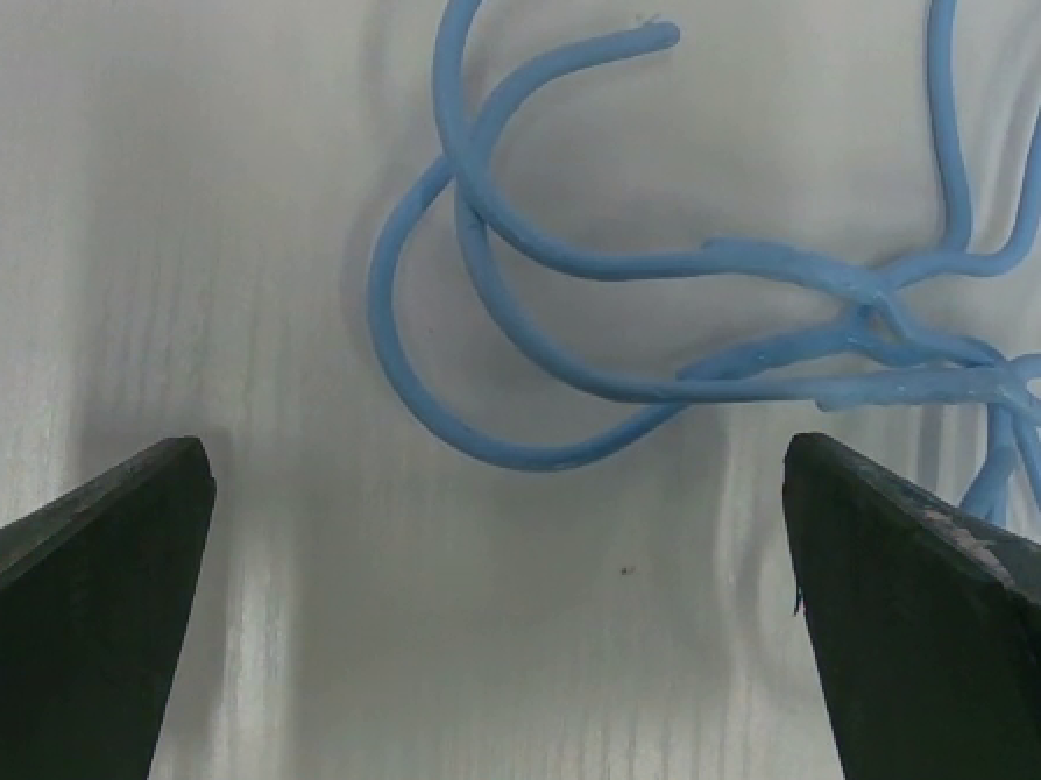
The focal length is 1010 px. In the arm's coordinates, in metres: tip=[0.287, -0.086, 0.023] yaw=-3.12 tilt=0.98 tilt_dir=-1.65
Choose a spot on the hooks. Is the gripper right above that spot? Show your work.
Hooks: at (529, 250)
Where the gripper would land: (484, 456)
Gap right in the picture ≈ 0.008 m
Gap up in the picture ≈ 0.034 m
Picture right, in the arm's axes = (cos(yaw), sin(yaw)) = (cos(-3.12), sin(-3.12)) = (-1.000, -0.022)
Picture up, in the arm's axes = (-sin(yaw), cos(yaw)) = (0.022, -1.000)
Move = gap right × picture right + gap up × picture up = 0.008 × (-1.000, -0.022) + 0.034 × (0.022, -1.000) = (-0.007, -0.034) m
Goal = tip + move = (0.287, -0.086) + (-0.007, -0.034) = (0.280, -0.120) m
Length of the move = √((-0.007)² + (-0.034)²) = 0.035 m
Lined up (within 0.02 m)? 0.035 ≥ 0.02, so no
